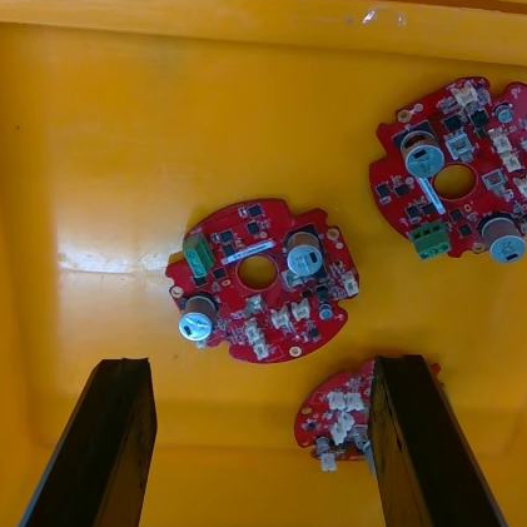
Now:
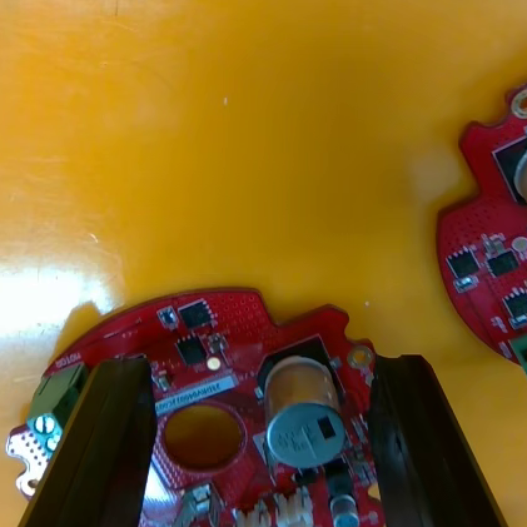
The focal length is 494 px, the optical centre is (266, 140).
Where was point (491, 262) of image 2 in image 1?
[396, 189]
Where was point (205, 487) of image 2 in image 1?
[258, 297]
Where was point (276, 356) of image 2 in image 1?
[292, 231]
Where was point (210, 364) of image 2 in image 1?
[261, 235]
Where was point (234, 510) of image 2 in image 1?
[272, 309]
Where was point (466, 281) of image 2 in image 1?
[385, 198]
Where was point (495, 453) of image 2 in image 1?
[410, 295]
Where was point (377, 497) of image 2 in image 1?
[343, 307]
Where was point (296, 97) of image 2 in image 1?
[301, 112]
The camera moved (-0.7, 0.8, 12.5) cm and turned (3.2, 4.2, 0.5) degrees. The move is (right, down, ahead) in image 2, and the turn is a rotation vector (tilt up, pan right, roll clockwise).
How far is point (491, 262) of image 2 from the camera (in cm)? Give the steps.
Match in image 1: (396, 189)
Lens distortion: small
Without the rotation = (396, 189) rotated by (-3.2, -4.2, -0.5) degrees = (359, 215)
Shift in x = 359 − 491 = -132 px
Pixels from centre = 359 − 266 = 93 px
Depth = (focal length × move right − pixels from centre × move ahead) ÷ shift = (494 × (-0.7) − 93 × 12.5) ÷ (-132) = (-345.8 − 1162.5) ÷ (-132) = -1508.3 ÷ (-132) = 11.4 cm
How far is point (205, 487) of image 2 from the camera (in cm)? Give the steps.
Match in image 1: (258, 297)
Lens distortion: too large to triangulate
Depth by eye ≈ 12.0 cm
